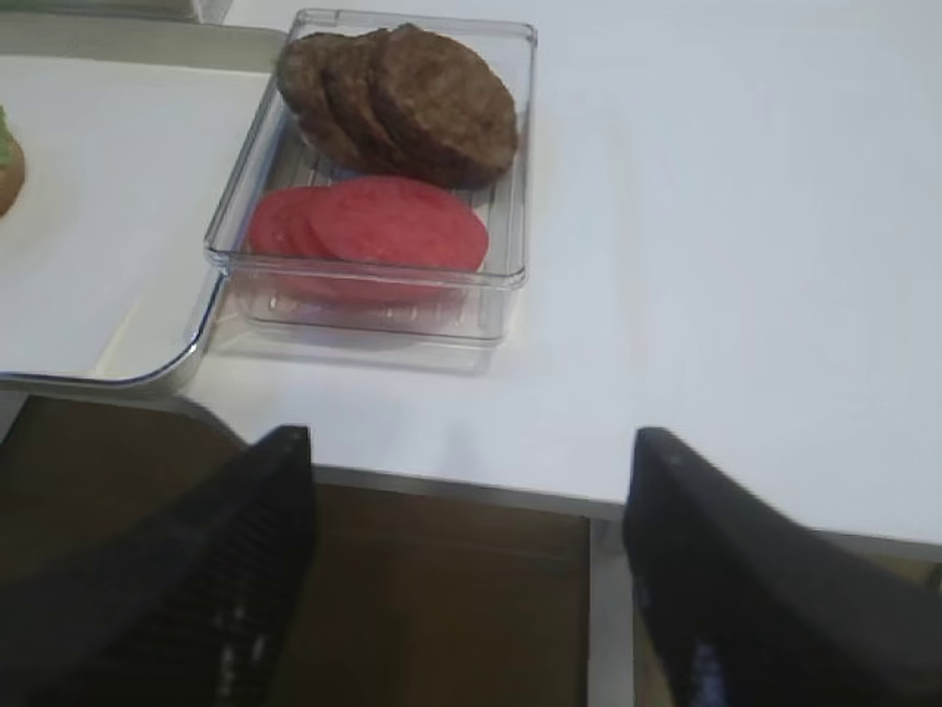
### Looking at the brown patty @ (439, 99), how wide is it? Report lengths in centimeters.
8.8cm

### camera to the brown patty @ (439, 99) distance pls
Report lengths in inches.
14.0in

